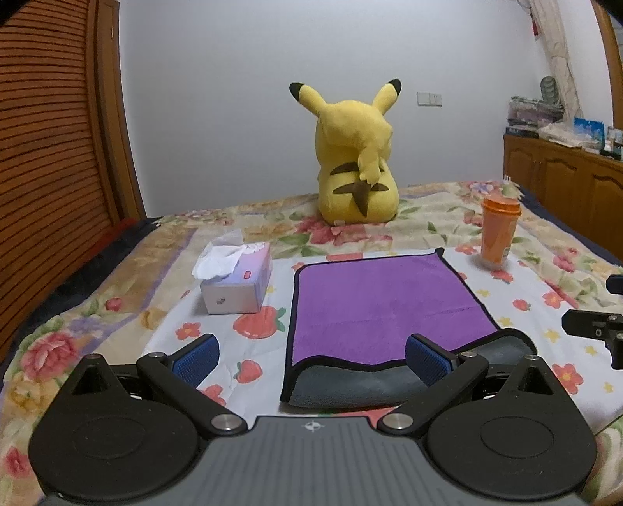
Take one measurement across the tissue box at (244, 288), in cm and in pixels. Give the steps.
Actual size ≈ 7.4 cm
Edge pixels: (234, 269), (257, 311)
Size in pixels = √((257 − 234)² + (311 − 269)²) = 48 px
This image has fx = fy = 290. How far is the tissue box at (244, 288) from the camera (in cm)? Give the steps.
Distance from the camera = focal length × actual size / size in pixels = 290 × 7.4 / 48 = 44.7 cm
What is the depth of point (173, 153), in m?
1.61
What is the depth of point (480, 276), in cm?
47.7
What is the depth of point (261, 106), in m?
1.51
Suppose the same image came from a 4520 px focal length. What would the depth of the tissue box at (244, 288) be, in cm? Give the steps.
Distance from the camera = focal length × actual size / size in pixels = 4520 × 7.4 / 48 = 696.8 cm
